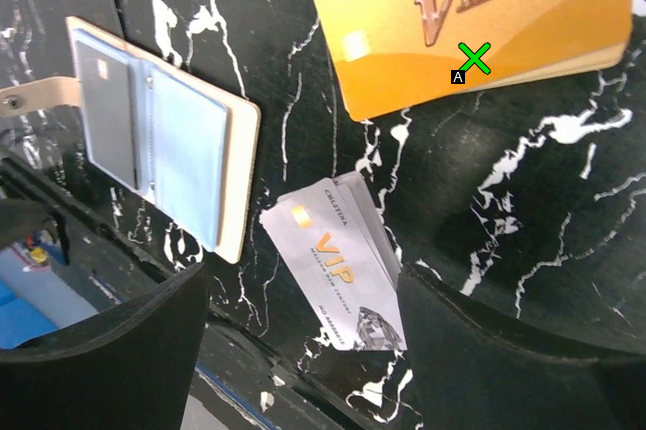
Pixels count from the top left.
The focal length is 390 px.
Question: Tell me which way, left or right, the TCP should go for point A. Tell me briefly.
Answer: The lateral correction needed for point A is to the right.

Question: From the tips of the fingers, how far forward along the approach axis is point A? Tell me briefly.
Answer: To be level with point A, the gripper must still advance 3.3 cm.

